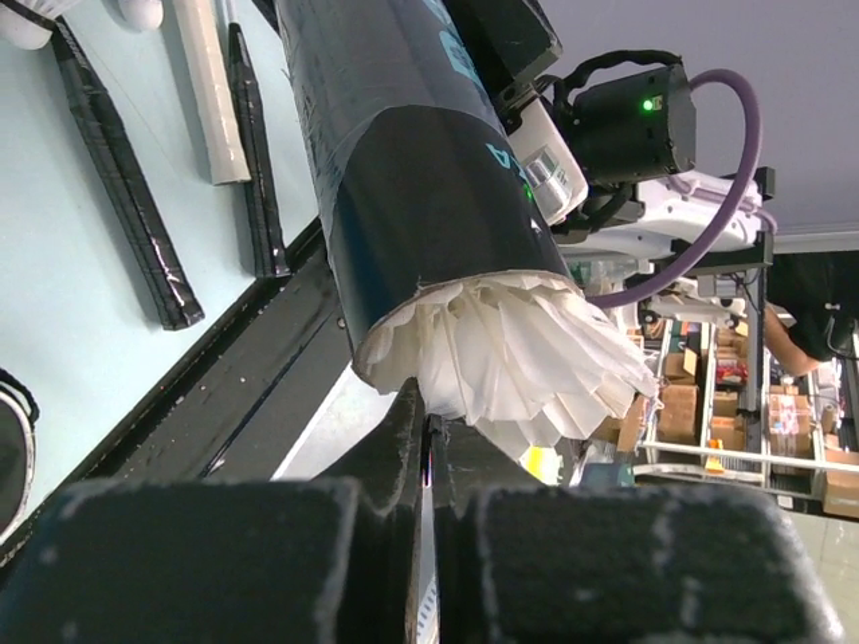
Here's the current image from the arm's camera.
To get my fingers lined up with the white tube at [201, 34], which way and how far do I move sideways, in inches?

left by 6.7 in

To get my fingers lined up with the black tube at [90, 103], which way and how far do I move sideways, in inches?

left by 8.5 in

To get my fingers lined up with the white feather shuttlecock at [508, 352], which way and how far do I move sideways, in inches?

right by 0.8 in

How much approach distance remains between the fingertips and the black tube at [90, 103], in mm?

about 237 mm

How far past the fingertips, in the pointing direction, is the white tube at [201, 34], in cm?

about 33.3 cm

